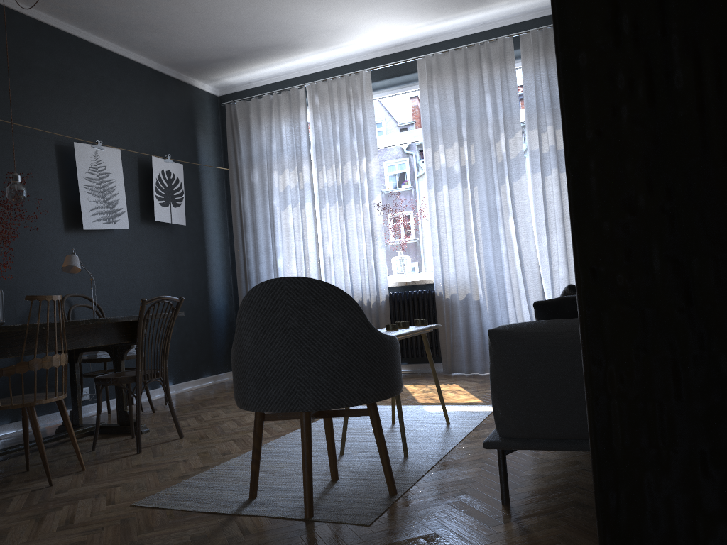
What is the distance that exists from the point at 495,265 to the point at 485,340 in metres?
0.64

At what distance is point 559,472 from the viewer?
2.39m

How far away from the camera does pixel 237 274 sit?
6293 millimetres

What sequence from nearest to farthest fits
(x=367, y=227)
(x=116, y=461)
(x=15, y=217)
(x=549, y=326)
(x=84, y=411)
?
(x=549, y=326) < (x=116, y=461) < (x=15, y=217) < (x=84, y=411) < (x=367, y=227)

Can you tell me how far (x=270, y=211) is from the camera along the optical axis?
614 centimetres

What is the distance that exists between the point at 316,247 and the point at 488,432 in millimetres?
3176

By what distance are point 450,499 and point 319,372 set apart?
642mm

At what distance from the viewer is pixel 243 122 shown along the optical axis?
246 inches

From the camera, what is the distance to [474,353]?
534 cm

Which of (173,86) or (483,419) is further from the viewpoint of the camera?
(173,86)

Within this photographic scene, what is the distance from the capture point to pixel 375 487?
2.37 m

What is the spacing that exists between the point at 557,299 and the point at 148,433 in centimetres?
273

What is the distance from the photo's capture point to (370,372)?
2175 mm

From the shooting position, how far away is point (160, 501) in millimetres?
2413

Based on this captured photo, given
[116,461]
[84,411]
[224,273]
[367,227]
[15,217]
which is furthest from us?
[224,273]

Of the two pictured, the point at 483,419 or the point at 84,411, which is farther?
the point at 84,411

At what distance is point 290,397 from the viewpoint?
212 centimetres

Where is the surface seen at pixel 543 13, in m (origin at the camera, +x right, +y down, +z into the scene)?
(1.50, -2.25, 5.25)

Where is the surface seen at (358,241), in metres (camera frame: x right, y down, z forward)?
(-0.05, -0.37, 5.73)

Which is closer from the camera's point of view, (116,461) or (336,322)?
(336,322)

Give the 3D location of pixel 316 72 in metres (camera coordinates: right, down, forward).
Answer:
(-0.45, -2.04, 6.13)

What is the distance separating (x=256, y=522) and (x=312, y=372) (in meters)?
0.53

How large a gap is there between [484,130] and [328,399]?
373cm
